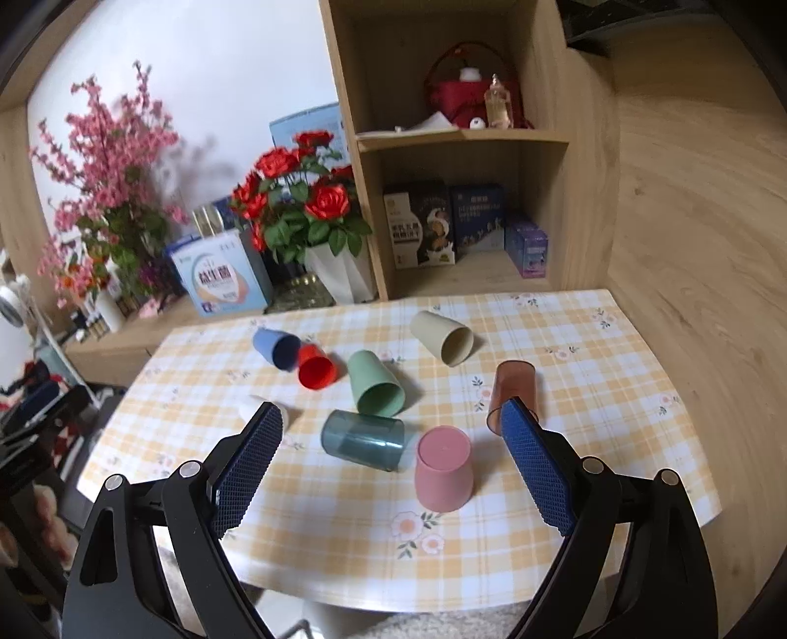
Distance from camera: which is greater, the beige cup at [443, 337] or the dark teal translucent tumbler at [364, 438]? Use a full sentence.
Between the dark teal translucent tumbler at [364, 438] and the beige cup at [443, 337], the one that lies farther from the camera is the beige cup.
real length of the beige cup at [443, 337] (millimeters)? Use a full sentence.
Taking its longest dimension, the beige cup at [443, 337] measures about 118 mm.
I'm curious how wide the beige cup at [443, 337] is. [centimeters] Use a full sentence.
The width across the beige cup at [443, 337] works out to 6.6 cm.
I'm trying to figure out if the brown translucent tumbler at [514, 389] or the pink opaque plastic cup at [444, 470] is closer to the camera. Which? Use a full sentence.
Looking at the brown translucent tumbler at [514, 389] and the pink opaque plastic cup at [444, 470], the camera sits closer to the pink opaque plastic cup.
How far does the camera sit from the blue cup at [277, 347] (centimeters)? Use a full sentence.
Along the camera's viewing axis, the blue cup at [277, 347] is 53.9 cm out.
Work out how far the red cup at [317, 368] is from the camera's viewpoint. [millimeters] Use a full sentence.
The distance between the lens and the red cup at [317, 368] is 513 mm.
